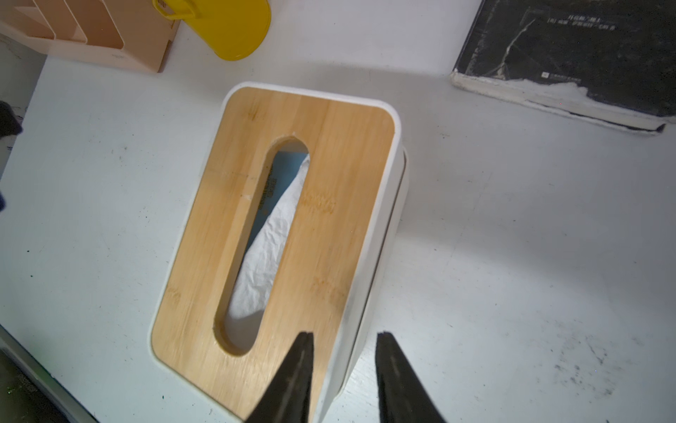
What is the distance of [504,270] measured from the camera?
190mm

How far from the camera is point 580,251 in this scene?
0.18 meters

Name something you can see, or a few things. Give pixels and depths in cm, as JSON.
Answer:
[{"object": "tissue paper", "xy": [271, 249], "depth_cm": 15.0}]

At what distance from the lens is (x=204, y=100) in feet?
1.01

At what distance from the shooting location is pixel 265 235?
14.9 cm

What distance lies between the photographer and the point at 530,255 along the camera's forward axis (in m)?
0.19

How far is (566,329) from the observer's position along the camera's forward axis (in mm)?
174

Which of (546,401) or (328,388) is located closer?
(328,388)

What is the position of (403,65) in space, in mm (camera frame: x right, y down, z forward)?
(63, -135, 238)

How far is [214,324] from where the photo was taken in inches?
5.42

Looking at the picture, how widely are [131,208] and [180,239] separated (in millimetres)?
247

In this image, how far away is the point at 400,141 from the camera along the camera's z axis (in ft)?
0.41

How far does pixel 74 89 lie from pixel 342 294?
0.58 meters

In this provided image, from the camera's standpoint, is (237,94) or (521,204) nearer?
(237,94)

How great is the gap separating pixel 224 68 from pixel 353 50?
17.3 centimetres

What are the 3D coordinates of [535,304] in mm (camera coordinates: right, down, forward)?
(149, 67, 181)

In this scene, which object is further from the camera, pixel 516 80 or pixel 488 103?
pixel 488 103
